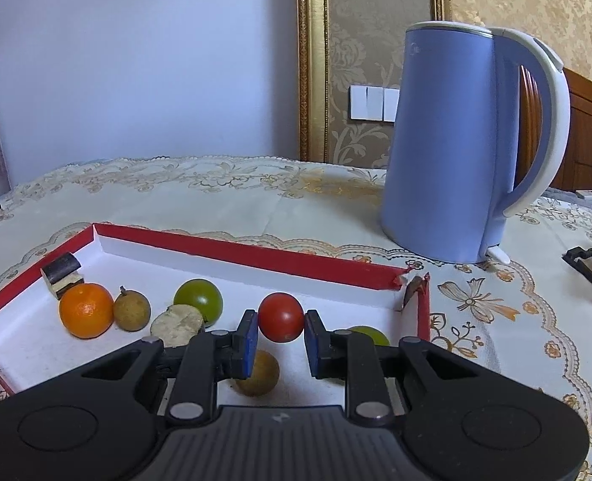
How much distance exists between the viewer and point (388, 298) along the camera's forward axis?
0.22m

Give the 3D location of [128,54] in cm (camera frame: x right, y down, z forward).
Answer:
(-49.8, -56.9, 74.1)

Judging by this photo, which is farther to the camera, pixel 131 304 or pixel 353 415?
pixel 131 304

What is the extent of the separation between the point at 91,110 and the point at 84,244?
0.82m

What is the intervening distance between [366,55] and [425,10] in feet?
0.74

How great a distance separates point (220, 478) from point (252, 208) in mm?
368

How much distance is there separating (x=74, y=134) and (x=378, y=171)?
3.225ft

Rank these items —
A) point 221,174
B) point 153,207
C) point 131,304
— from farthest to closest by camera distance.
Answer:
point 221,174
point 153,207
point 131,304

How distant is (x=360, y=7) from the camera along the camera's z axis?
2.065 ft

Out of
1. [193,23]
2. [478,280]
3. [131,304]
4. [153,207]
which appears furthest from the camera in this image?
[193,23]

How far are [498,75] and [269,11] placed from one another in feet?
2.42

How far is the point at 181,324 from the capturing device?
0.574 ft

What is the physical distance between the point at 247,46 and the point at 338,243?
71.4cm

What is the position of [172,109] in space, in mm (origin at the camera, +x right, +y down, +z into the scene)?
(-361, -393, 834)

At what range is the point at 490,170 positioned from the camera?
0.24m

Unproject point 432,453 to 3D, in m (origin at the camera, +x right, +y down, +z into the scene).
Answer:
(0.024, 0.037, 0.042)

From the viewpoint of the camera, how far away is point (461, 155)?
0.811 feet

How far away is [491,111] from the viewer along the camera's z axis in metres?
0.22

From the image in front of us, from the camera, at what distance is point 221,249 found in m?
0.26

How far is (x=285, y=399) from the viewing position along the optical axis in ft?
0.54

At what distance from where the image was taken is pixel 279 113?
85.2 centimetres

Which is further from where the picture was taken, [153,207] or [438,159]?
[153,207]

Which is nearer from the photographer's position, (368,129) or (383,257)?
(383,257)
